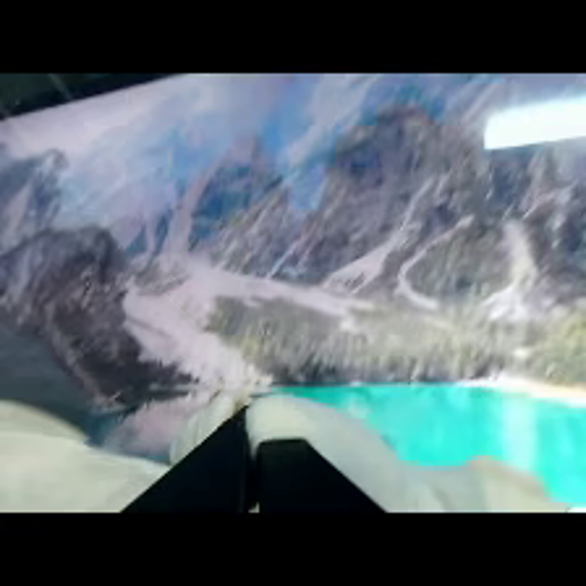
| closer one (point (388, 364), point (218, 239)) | point (388, 364) |
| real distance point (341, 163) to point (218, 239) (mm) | 197 |
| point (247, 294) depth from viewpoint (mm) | 774 |
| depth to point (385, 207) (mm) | 765 |
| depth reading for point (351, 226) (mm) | 771 |
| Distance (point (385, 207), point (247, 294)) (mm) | 208 |
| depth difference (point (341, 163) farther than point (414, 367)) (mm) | 164 |
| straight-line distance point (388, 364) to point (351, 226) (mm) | 202 |
